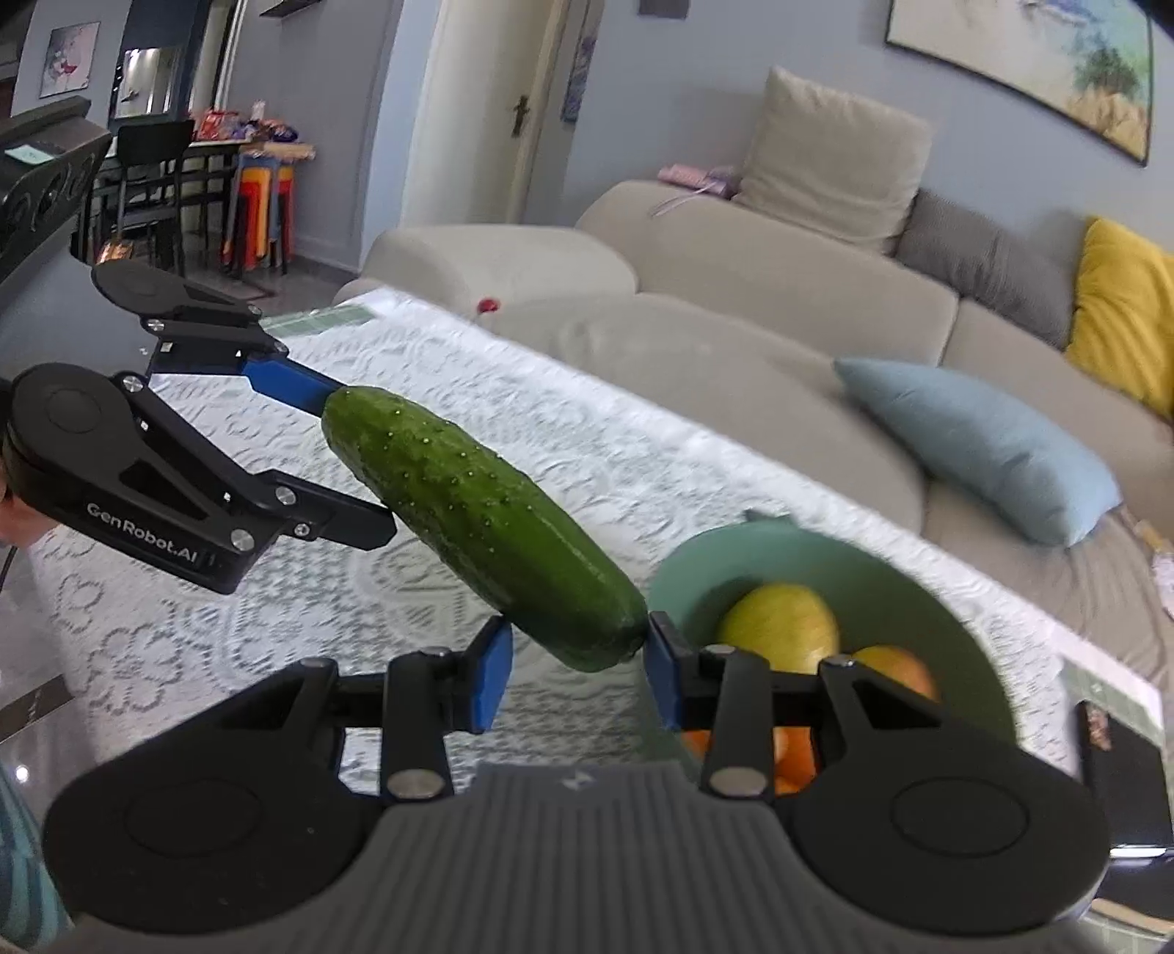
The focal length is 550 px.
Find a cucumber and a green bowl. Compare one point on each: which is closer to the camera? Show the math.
Cucumber: pixel (478, 511), depth ≈ 13.4 cm
Green bowl: pixel (878, 607), depth ≈ 27.0 cm
Depths: 13.4 < 27.0
Closer: cucumber
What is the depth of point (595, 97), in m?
1.42
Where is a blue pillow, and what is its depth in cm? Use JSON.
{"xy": [968, 432], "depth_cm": 58.5}
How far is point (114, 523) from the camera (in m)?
0.10
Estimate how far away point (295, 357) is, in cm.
53.9
